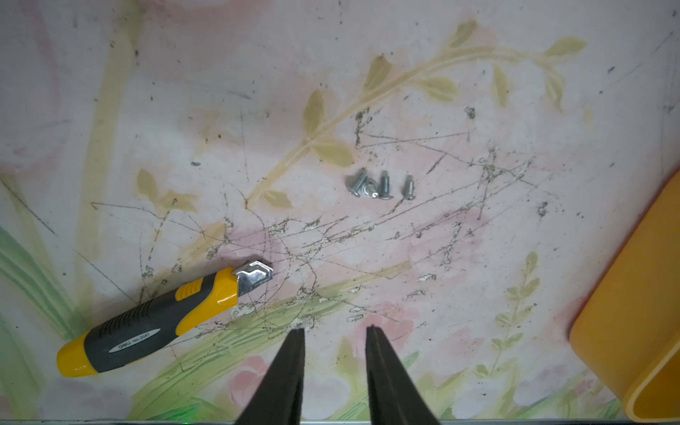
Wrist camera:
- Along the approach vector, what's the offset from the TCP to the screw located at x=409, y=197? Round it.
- Approx. 10 centimeters.
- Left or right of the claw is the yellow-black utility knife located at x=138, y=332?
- For the yellow-black utility knife located at x=138, y=332, it's left.
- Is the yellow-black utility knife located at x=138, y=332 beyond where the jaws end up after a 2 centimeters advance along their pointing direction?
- yep
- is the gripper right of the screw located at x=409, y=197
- nope
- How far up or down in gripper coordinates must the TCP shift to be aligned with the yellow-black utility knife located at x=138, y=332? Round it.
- The TCP, moving up or down in the gripper's frame to center on the yellow-black utility knife located at x=138, y=332, needs to go 6 centimeters down.
